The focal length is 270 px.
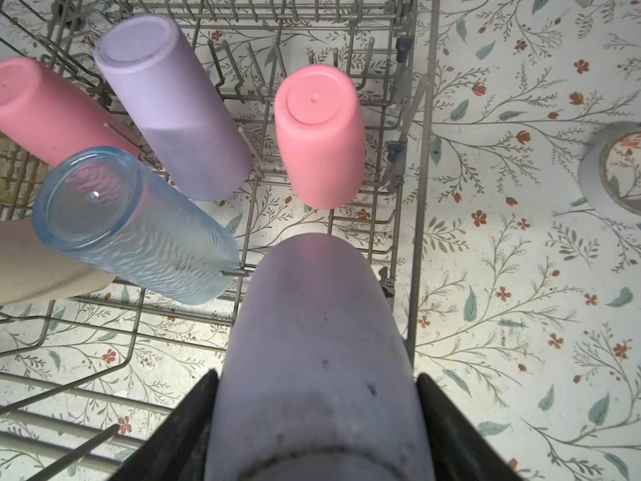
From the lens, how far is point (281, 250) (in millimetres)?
129

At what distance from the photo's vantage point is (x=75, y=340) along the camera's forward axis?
12.92 inches

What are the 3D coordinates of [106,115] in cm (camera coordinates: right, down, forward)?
(-22.2, -12.1, 27.4)

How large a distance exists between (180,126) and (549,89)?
1.319 feet

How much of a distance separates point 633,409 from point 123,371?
53.1 centimetres

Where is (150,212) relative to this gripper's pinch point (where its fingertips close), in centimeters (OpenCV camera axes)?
(-10.2, -6.5, 6.9)

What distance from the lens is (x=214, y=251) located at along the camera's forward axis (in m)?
0.238

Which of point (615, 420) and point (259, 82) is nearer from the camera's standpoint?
point (615, 420)

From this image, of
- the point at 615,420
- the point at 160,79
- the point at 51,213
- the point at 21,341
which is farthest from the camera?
the point at 21,341

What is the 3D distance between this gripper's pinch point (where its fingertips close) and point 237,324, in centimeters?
3.4

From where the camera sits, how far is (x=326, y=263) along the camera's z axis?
4.45 inches

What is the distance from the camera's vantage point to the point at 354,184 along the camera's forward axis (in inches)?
9.64

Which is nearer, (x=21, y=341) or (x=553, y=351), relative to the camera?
(x=553, y=351)

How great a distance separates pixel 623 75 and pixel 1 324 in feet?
2.640

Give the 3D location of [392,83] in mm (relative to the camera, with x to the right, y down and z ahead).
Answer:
(91, -186, 338)

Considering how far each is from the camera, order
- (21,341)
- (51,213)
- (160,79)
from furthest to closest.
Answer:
(21,341) > (160,79) > (51,213)

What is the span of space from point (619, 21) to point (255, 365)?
1.719 ft

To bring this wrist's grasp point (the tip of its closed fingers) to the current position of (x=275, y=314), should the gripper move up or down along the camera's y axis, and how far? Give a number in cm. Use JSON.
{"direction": "up", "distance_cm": 2.6}

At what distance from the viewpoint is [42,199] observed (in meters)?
0.157

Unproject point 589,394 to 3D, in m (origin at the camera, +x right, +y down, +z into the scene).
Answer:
(0.261, 0.139, 0.268)

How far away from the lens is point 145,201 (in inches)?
6.28

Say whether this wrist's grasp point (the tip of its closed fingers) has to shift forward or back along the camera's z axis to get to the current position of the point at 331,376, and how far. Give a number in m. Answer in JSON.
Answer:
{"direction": "back", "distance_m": 0.026}

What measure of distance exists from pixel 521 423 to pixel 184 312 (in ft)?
1.223

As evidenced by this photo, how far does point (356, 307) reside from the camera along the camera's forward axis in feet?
0.297

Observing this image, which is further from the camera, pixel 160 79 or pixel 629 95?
pixel 629 95

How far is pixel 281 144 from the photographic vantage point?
7.93 inches

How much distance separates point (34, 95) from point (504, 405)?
1.631 ft
